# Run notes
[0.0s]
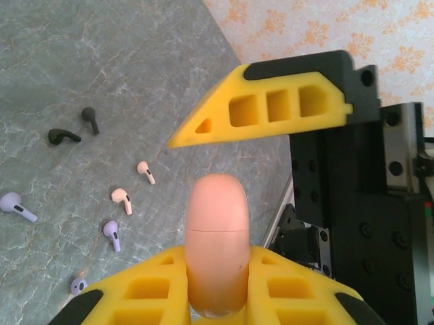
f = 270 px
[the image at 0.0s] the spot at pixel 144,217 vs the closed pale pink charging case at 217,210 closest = closed pale pink charging case at 217,210
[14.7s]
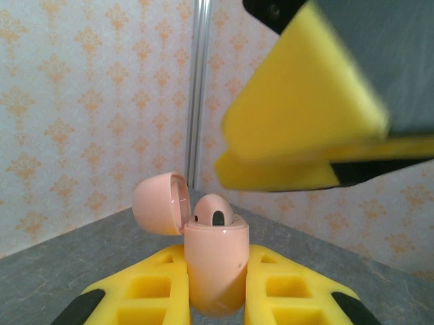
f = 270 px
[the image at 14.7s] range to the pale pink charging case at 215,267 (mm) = 72
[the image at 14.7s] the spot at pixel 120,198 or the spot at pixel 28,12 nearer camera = spot at pixel 28,12
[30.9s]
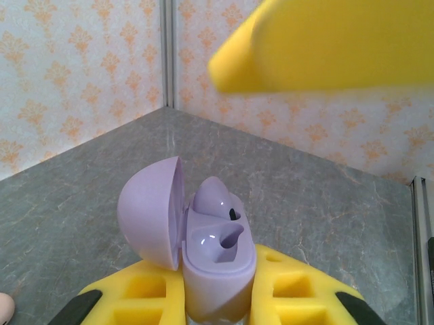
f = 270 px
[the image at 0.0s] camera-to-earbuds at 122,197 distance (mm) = 298
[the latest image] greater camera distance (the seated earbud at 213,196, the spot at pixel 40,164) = spot at pixel 40,164
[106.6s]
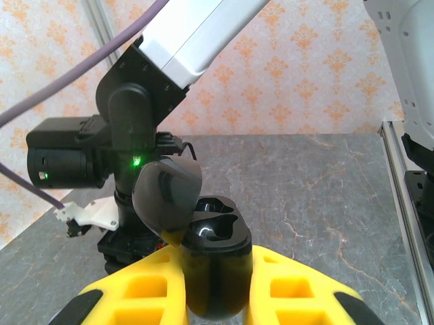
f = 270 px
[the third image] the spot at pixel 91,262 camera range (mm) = 380
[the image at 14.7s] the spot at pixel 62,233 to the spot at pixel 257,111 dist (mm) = 676
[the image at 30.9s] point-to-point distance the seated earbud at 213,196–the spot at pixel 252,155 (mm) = 571
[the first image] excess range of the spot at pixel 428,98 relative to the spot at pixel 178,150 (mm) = 153
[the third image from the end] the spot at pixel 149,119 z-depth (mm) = 747
